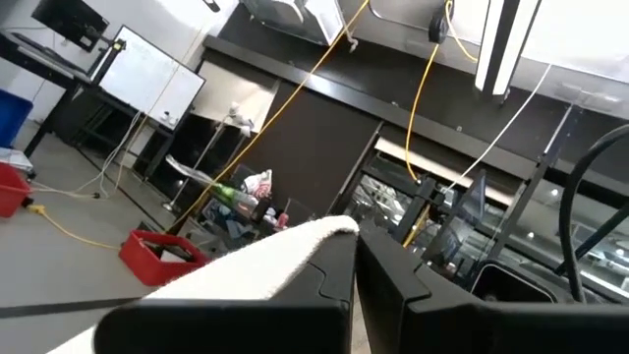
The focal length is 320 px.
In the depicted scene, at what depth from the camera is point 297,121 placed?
3723 millimetres

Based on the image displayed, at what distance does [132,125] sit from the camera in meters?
4.059

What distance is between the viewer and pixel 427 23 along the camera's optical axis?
2.947 m

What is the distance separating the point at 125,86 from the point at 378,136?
2.879 m

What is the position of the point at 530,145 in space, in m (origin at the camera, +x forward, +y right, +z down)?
(3.178, 2.147, -0.359)

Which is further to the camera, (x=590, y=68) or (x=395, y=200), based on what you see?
(x=395, y=200)

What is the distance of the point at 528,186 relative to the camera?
3.143m

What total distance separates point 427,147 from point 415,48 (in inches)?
41.62

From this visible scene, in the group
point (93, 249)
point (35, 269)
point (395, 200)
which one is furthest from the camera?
point (395, 200)

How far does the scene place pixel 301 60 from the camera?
12.555 ft

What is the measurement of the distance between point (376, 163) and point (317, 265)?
3.535 meters

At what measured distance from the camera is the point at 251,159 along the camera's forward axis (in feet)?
12.540

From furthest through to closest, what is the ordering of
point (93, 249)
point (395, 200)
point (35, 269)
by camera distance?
point (395, 200) → point (93, 249) → point (35, 269)

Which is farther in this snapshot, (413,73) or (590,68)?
(413,73)

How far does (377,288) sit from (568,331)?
44mm

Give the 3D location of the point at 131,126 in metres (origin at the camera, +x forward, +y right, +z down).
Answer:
(4.060, -2.394, -0.698)

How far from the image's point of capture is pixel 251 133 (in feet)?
13.012

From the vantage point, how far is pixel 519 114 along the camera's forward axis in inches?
126.99

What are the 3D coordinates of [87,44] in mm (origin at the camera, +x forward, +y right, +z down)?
(2791, -2036, -1206)

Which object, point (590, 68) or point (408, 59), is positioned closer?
point (590, 68)

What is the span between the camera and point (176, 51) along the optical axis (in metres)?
3.843

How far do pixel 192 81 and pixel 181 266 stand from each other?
246.4cm

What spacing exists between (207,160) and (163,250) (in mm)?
1487
